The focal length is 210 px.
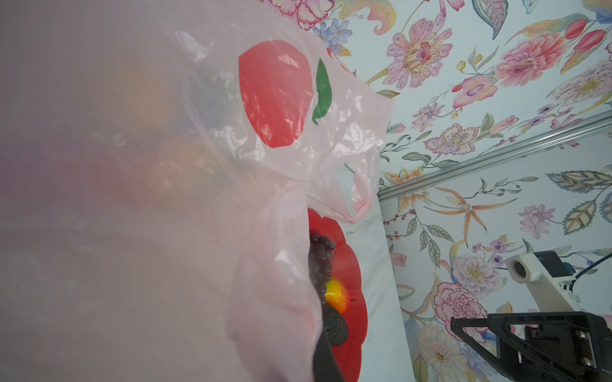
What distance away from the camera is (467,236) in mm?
716

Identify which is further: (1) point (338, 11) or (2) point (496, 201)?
(2) point (496, 201)

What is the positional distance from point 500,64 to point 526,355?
0.556m

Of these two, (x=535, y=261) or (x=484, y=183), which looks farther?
(x=484, y=183)

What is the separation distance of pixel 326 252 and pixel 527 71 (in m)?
0.625

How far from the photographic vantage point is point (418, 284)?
0.756 metres

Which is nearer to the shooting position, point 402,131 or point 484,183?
point 402,131

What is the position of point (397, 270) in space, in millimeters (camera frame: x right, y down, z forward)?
(358, 301, 814)

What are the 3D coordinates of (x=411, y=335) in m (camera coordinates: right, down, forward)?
(0.363, 0.471, 0.719)

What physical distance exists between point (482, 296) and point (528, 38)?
2.076ft

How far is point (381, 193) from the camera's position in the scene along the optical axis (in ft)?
3.078

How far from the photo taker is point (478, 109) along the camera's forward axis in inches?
23.47

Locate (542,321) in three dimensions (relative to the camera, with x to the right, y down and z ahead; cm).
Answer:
(24.2, 12.8, 21.6)

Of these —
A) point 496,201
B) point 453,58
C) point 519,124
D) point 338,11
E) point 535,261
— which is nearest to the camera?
point 535,261

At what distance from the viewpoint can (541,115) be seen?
60.7cm

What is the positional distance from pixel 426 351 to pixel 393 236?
357 millimetres

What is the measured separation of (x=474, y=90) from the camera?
0.550m

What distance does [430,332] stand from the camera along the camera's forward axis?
0.689 meters

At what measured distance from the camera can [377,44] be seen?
0.455m

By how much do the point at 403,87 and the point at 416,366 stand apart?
791mm

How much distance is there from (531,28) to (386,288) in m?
0.663

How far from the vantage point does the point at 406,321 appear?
2.429ft

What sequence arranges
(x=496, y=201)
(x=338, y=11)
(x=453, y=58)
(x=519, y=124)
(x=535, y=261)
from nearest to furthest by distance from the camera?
(x=535, y=261)
(x=338, y=11)
(x=453, y=58)
(x=519, y=124)
(x=496, y=201)
